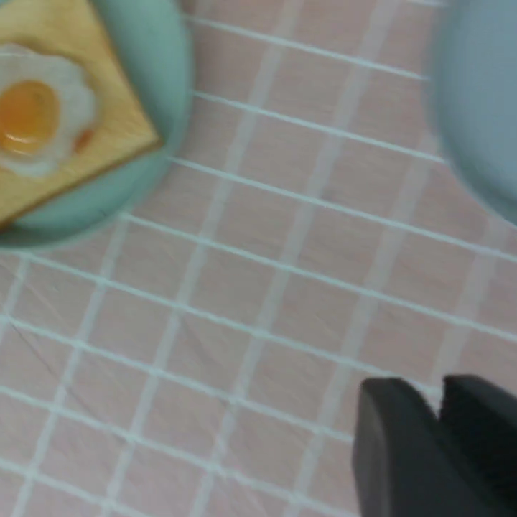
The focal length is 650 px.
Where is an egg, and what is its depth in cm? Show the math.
Position in the image: (24, 99)
Edge pixels: (6, 168), (37, 53)
Span in pixels = √((37 - 6)² + (168 - 53)²) = 119 px
Physical span ≈ 6.8 cm
Depth = focal length · physical span / span in pixels = 650 · 6.8 / 119 = 37.1 cm
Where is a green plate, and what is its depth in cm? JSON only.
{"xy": [146, 27], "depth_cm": 38.1}
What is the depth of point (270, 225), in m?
0.368
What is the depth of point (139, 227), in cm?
38.1
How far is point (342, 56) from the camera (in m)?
0.366
